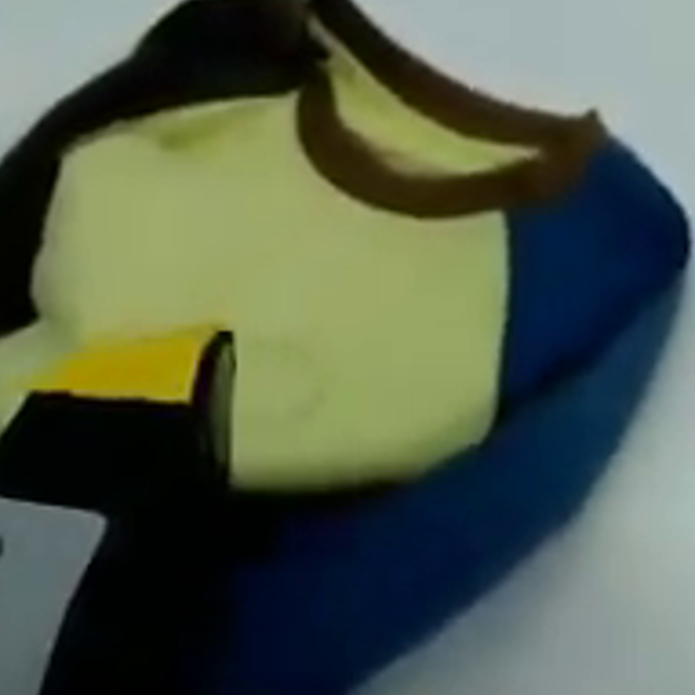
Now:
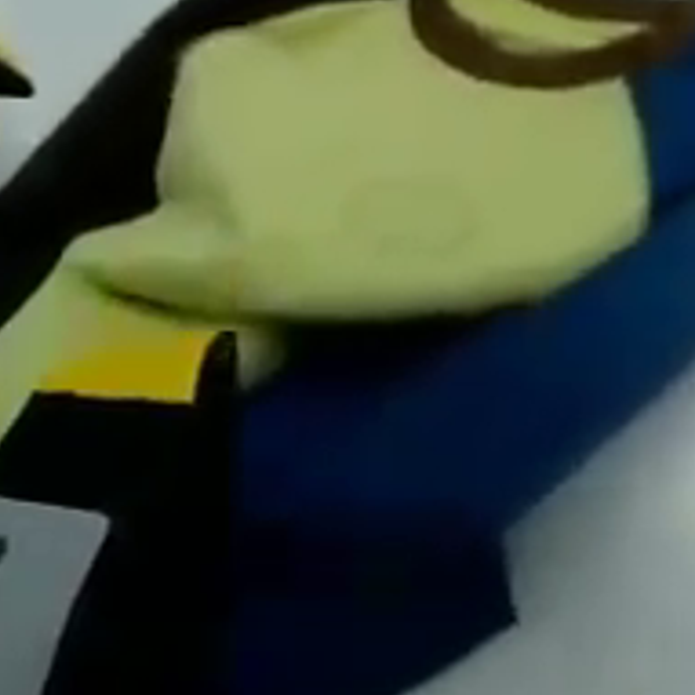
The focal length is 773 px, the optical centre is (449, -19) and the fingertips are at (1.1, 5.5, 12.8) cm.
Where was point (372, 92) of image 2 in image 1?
[253, 209]
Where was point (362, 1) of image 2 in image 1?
[250, 101]
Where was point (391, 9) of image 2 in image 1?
[279, 111]
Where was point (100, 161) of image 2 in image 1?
out of view
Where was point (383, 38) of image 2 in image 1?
[269, 145]
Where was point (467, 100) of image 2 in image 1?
[347, 226]
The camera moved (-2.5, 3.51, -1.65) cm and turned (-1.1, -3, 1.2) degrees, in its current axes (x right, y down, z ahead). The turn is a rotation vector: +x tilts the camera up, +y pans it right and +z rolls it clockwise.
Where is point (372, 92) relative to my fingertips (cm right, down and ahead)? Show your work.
Same point in image 1: (253, 209)
Lens distortion: too large to triangulate
Depth by eye ~ 25.7 cm
Right of the camera = (x - centre x) * depth / focal length = (372 - 449) * 25.7 / 773 = -2.6 cm
Down from the camera = (y - centre y) * depth / focal length = (92 - (-19)) * 25.7 / 773 = 3.7 cm
Offset = (right, down, depth) - fingertips = (-2.6, 3.7, 25.7) - (1.1, 5.5, 12.8) = (-3.7, -1.8, 12.9) cm
Between the fingers? no
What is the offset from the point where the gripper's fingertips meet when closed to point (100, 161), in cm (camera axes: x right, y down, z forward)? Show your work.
Same point in image 1: out of view, so can't triangulate
Depth by eye ~ 24.3 cm
Right of the camera ~ -12.1 cm
Down from the camera ~ 6.3 cm
Offset = (right, down, depth) - fingertips = (-12.1, 6.3, 24.3) - (1.1, 5.5, 12.8) = (-13.2, 0.8, 11.5) cm
Between the fingers? no
